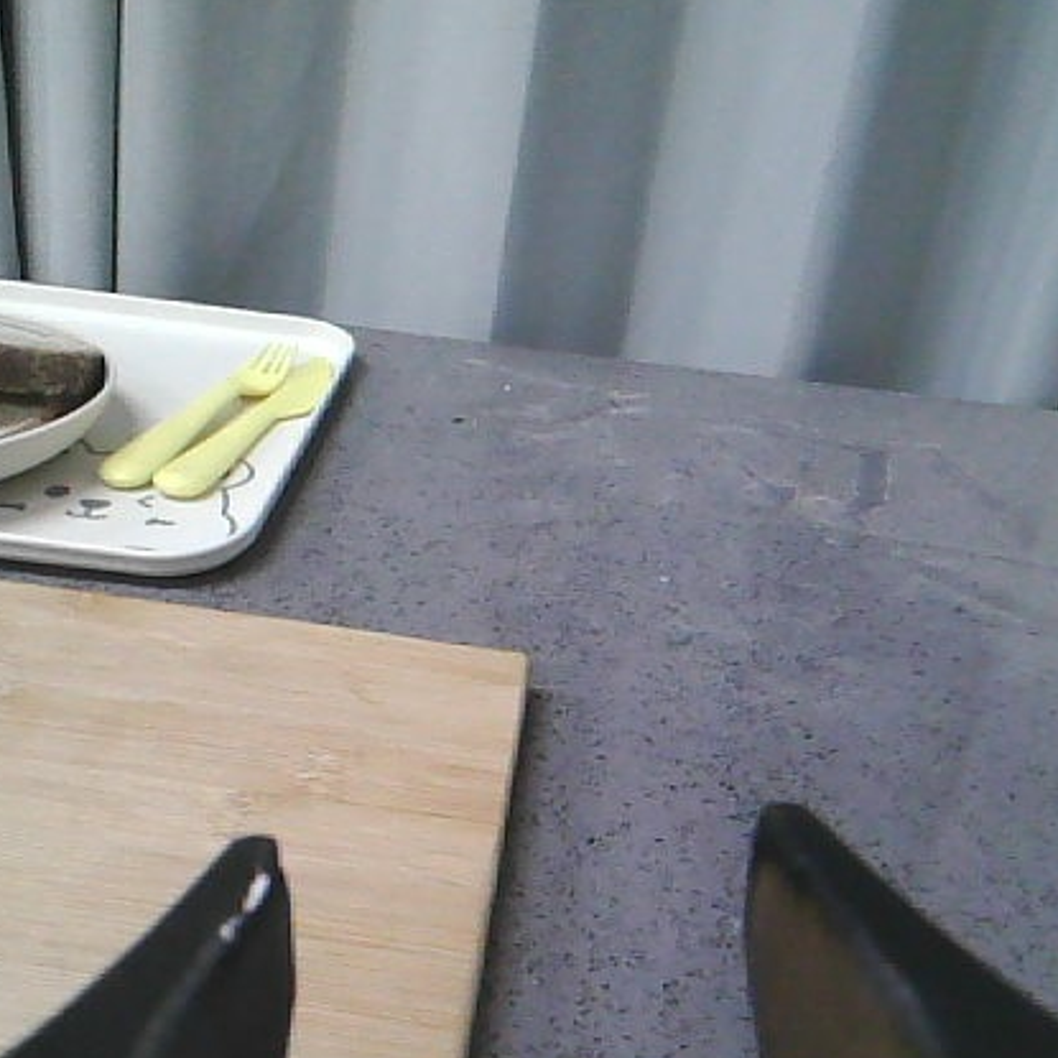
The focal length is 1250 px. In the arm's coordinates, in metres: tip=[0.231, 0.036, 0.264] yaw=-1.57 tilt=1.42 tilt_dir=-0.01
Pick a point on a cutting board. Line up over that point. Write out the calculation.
Cutting board: at (3, 829)
Going straight down, the gripper lands: below the picture
Offset right in the picture ≈ -0.124 m
Offset up in the picture ≈ 0.163 m
Picture right, in the arm's axes = (cos(yaw), sin(yaw)) = (cos(-1.57), sin(-1.57)) = (0.001, -1.000)
Picture up, in the arm's axes = (-sin(yaw), cos(yaw)) = (1.000, 0.001)
Move = offset right × picture right + offset up × picture up = -0.124 × (0.001, -1.000) + 0.163 × (1.000, 0.001) = (0.163, 0.124) m
New position = tip + move = (0.231, 0.036) + (0.163, 0.124) = (0.394, 0.160) m
Length of the move = √(0.163² + 0.124²) = 0.205 m
Already lined up (within 0.02 m)? 0.205 ≥ 0.02, so no
